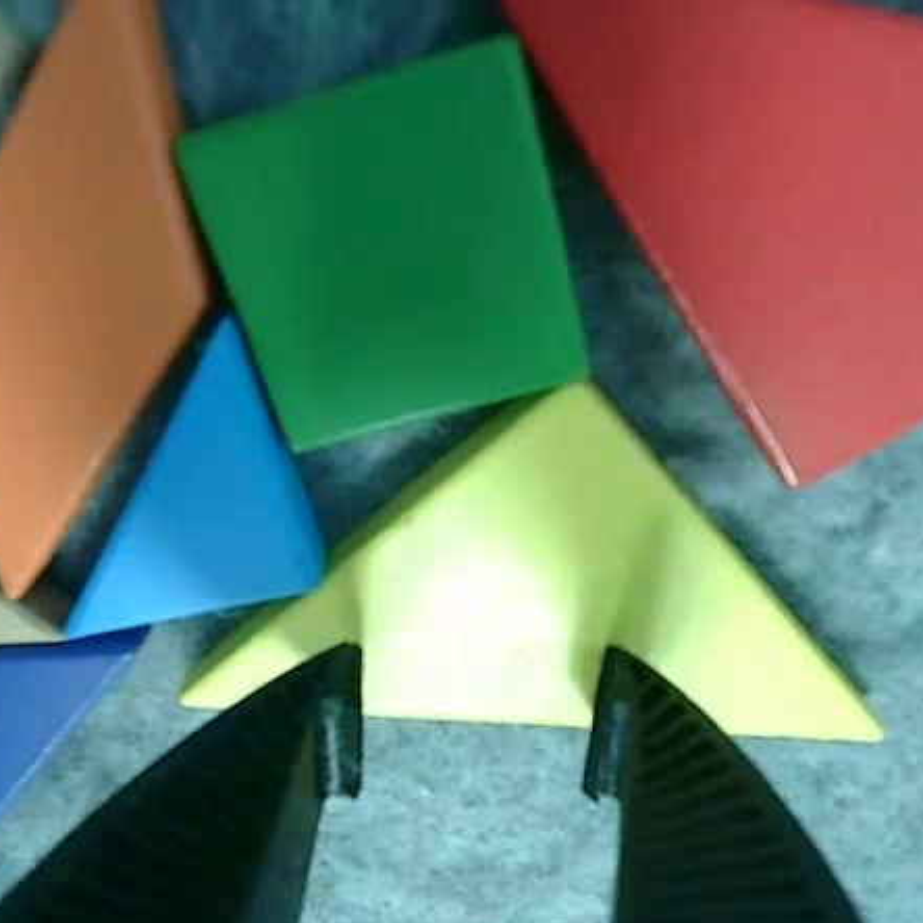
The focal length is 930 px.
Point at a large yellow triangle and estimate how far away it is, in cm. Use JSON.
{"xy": [547, 545], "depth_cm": 12.2}
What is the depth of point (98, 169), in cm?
9.7
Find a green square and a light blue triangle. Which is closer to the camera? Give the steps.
Green square: pixel (381, 217), depth ≈ 9.2 cm
Light blue triangle: pixel (215, 531), depth ≈ 12.0 cm
Depths: 9.2 < 12.0
Closer to the camera: green square
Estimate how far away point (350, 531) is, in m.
0.13
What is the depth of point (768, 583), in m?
0.14
